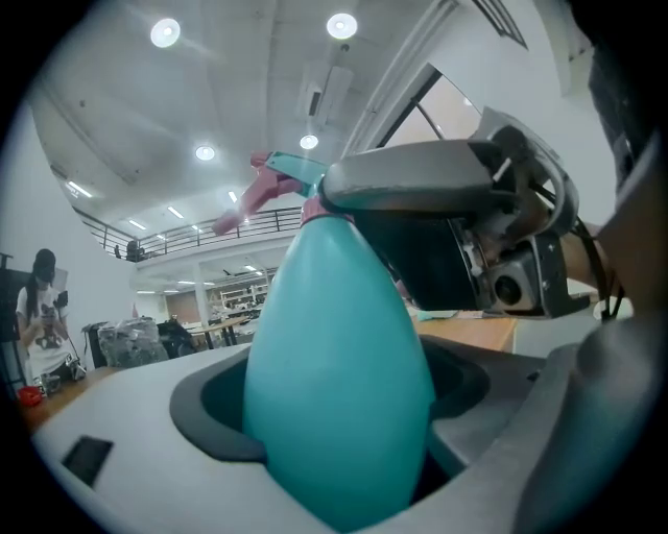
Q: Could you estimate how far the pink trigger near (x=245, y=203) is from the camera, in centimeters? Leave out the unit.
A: 11.5
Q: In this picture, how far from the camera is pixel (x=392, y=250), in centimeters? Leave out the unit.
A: 9.4
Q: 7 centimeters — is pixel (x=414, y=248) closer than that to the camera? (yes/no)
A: No.
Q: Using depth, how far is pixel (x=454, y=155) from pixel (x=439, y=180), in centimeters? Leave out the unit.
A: 1.2
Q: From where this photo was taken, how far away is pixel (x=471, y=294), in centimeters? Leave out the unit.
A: 7.5
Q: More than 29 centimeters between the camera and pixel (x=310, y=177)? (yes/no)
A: No.
